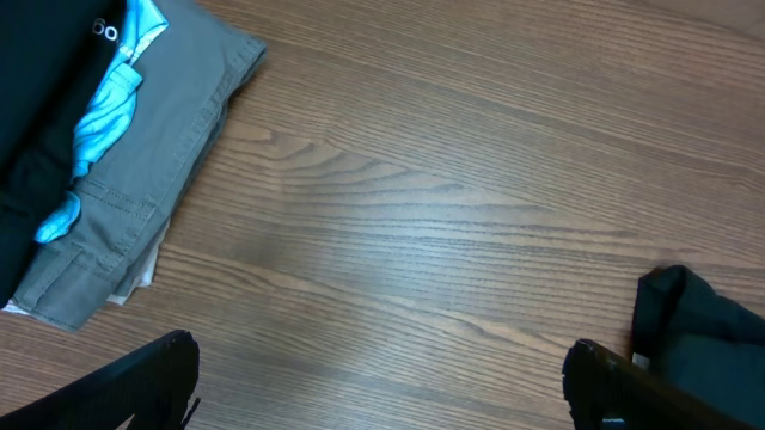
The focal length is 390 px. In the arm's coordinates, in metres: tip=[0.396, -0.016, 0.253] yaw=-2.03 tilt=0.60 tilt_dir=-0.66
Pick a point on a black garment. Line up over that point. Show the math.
Black garment: at (73, 54)
Where the gripper would land: (342, 289)
Offset right in the picture ≈ -0.179 m
Offset up in the picture ≈ 0.154 m
Picture right, in the arm's axes = (cos(yaw), sin(yaw)) = (cos(-2.03), sin(-2.03)) = (-0.443, -0.896)
Picture up, in the arm's axes = (-sin(yaw), cos(yaw)) = (0.896, -0.443)
Move = offset right · picture right + offset up · picture up = -0.179 · (-0.443, -0.896) + 0.154 · (0.896, -0.443) = (0.217, 0.092) m
Goal = tip + move = (0.396, -0.016) + (0.217, 0.092) = (0.613, 0.076) m
Distance to move = √(0.217² + 0.092²) = 0.236 m
Lined up before moving (within 0.02 m)? 0.236 ≥ 0.02, so no
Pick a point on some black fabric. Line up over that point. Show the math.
Black fabric: at (697, 332)
Where the gripper would land: (342, 289)
Offset right in the picture ≈ 0.323 m
Offset up in the picture ≈ -0.037 m
Picture right, in the arm's axes = (cos(yaw), sin(yaw)) = (cos(-2.03), sin(-2.03)) = (-0.443, -0.896)
Picture up, in the arm's axes = (-sin(yaw), cos(yaw)) = (0.896, -0.443)
Move = offset right · picture right + offset up · picture up = 0.323 · (-0.443, -0.896) + (-0.037) · (0.896, -0.443) = (-0.176, -0.273) m
Goal = tip + move = (0.396, -0.016) + (-0.176, -0.273) = (0.220, -0.289) m
Distance to move = √((-0.176)² + (-0.273)²) = 0.325 m
Lined up before moving (within 0.02 m)? 0.325 ≥ 0.02, so no
